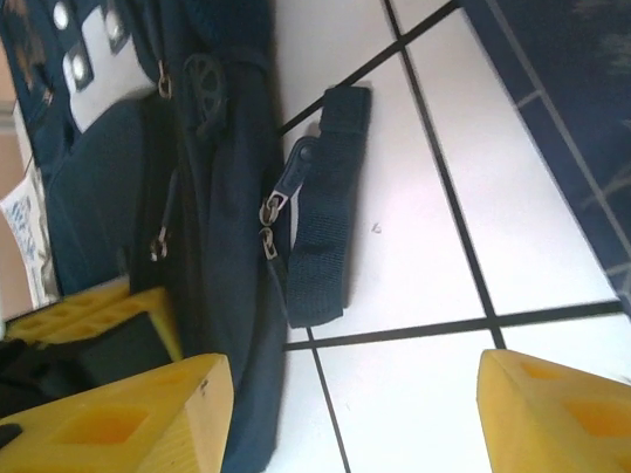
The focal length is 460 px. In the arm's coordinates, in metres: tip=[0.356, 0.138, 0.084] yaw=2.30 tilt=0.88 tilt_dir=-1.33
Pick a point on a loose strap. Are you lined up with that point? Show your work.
Loose strap: pixel (328, 200)
Going straight down, the gripper lands at: (523, 299)
Error right in the image ≈ -0.069 m
Error up in the image ≈ 0.028 m
Image right, in the arm's axes = (cos(yaw), sin(yaw)) = (cos(2.30), sin(2.30)) = (-0.666, 0.746)
Image up, in the arm's axes = (-sin(yaw), cos(yaw)) = (-0.746, -0.666)
Move = error right * image right + error up * image up = -0.069 * (-0.666, 0.746) + 0.028 * (-0.746, -0.666) = (0.025, -0.070) m
Target = tip + move = (0.356, 0.138) + (0.025, -0.070) = (0.381, 0.068) m
Distance to move = sqrt(0.025^2 + (-0.070)^2) = 0.074 m
Lined up (within 0.02 m)? 0.074 >= 0.02, so no
